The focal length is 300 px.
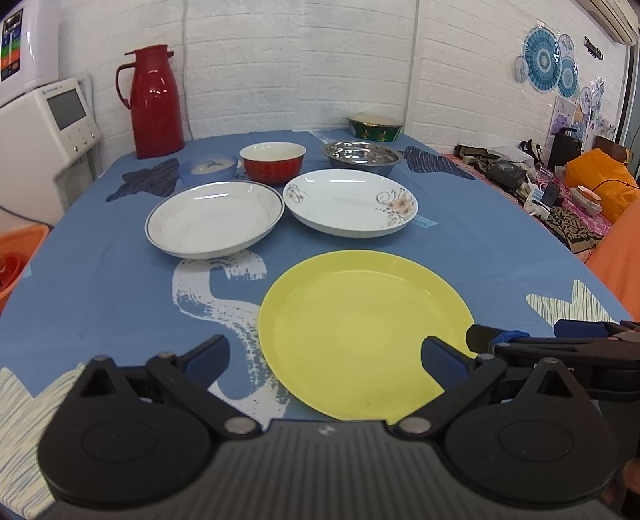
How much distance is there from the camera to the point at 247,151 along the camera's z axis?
46.6 cm

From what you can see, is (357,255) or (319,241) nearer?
(357,255)

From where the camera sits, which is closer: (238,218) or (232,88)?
(238,218)

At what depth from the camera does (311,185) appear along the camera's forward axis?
43.5cm

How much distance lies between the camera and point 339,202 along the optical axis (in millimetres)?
432

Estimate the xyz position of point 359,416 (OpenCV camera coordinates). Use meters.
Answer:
(0.020, 0.105, 0.189)

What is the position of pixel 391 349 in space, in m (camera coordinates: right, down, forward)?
(0.050, 0.070, 0.239)

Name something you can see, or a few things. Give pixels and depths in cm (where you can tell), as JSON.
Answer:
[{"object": "orange bin", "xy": [17, 256]}, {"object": "yellow plate", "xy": [364, 327], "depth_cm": 25.6}]

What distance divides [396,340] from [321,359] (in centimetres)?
6.7

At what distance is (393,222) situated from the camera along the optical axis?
382mm

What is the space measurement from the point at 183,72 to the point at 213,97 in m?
0.119

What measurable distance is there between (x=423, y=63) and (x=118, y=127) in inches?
37.56

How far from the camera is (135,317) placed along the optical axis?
0.791 feet

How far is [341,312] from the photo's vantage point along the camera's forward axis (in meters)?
0.268

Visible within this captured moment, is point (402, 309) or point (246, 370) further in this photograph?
point (402, 309)

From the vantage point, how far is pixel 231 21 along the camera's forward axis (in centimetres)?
55.7

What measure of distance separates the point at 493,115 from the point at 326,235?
40.96 inches

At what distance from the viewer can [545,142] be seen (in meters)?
1.099
